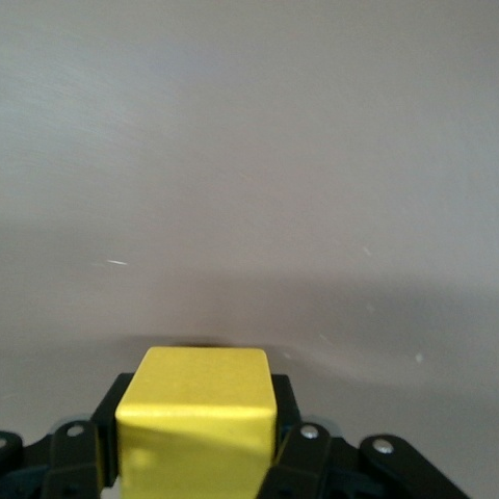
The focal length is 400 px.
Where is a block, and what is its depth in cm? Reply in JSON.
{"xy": [195, 411], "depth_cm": 12.2}
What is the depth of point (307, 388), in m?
0.194
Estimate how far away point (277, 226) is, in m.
0.184
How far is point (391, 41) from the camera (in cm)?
17.5
